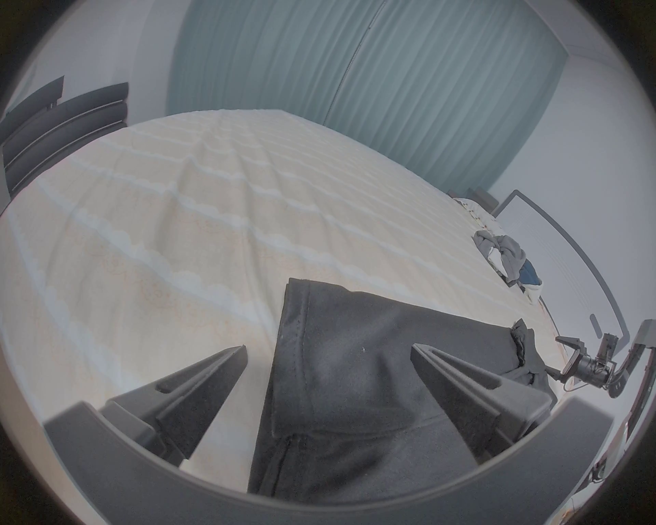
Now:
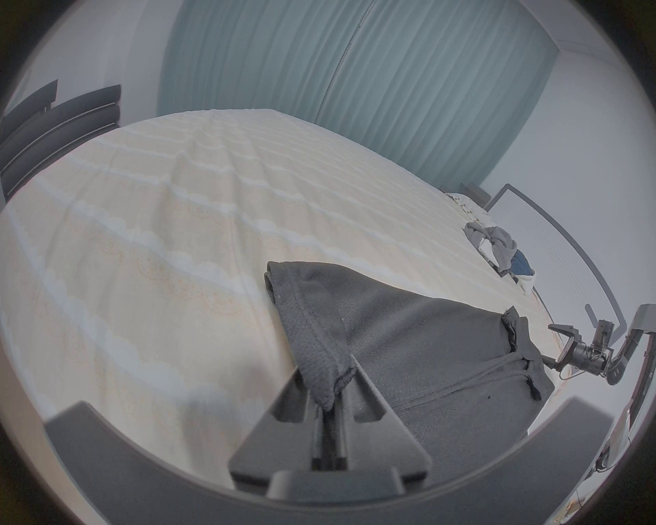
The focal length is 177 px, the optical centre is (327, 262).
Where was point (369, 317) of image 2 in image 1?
[388, 342]
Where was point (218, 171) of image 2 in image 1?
[228, 178]
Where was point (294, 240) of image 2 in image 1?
[311, 258]
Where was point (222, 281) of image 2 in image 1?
[238, 307]
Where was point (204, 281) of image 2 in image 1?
[219, 308]
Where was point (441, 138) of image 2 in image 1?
[450, 143]
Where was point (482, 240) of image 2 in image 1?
[491, 249]
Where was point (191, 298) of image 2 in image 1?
[206, 327]
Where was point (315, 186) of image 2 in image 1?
[329, 195]
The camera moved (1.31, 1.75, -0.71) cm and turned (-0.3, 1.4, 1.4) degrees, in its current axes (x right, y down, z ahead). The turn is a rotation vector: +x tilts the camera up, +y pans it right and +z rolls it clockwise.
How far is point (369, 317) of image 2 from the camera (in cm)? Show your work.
In image 1: (388, 342)
Lens distortion: too large to triangulate
Estimated depth ≈ 13.6 cm
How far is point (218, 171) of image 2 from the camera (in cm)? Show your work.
In image 1: (228, 178)
Lens distortion: too large to triangulate
Estimated depth ≈ 19.4 cm
